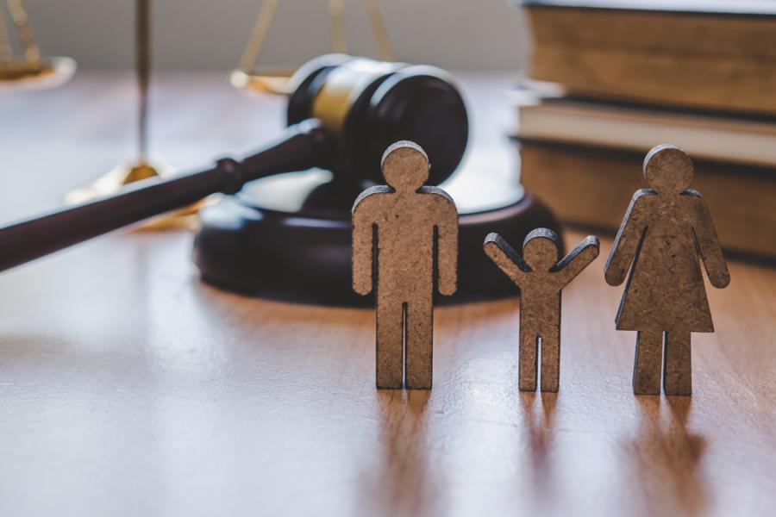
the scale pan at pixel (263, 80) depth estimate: 77.1 cm
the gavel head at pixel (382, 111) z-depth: 60.1 cm
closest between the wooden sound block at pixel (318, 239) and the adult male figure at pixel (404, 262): the adult male figure
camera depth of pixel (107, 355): 52.4 cm
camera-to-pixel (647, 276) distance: 48.0 cm
